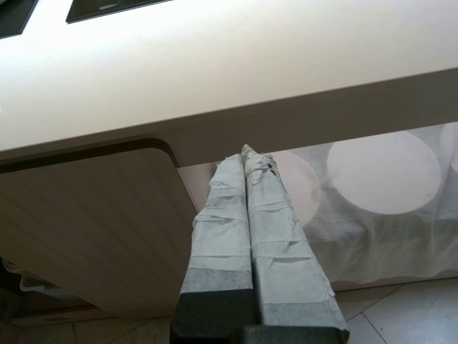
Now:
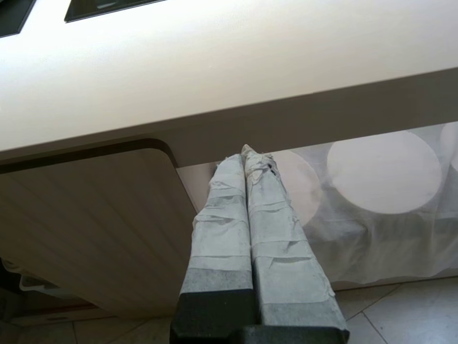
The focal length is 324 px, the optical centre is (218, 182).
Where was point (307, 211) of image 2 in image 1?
[307, 211]
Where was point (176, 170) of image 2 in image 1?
[176, 170]
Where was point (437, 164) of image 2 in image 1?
[437, 165]
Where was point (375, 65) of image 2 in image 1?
[374, 66]
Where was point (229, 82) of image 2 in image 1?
[229, 83]
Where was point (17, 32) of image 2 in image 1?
[19, 32]
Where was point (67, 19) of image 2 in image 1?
[68, 20]
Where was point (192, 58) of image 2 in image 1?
[193, 59]
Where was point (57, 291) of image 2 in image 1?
[57, 291]
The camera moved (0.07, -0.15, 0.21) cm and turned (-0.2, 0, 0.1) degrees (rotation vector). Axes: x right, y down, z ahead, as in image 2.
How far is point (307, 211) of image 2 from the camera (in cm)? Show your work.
Same point in image 1: (307, 211)
Lens distortion: small
With the camera's turn undone = (307, 211) rotated by (0.2, 0, -0.1) degrees = (307, 210)
Disparity in y = 210 - 211 = -1 px, too small to triangulate
Depth ~ 72.5 cm
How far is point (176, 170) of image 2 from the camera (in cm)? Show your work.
Same point in image 1: (176, 170)
Lens distortion: small
With the camera's turn undone = (176, 170) rotated by (0.2, 0, -0.1) degrees = (176, 169)
Disparity in y = 169 - 170 = -1 px, too small to triangulate
Depth ~ 43.4 cm
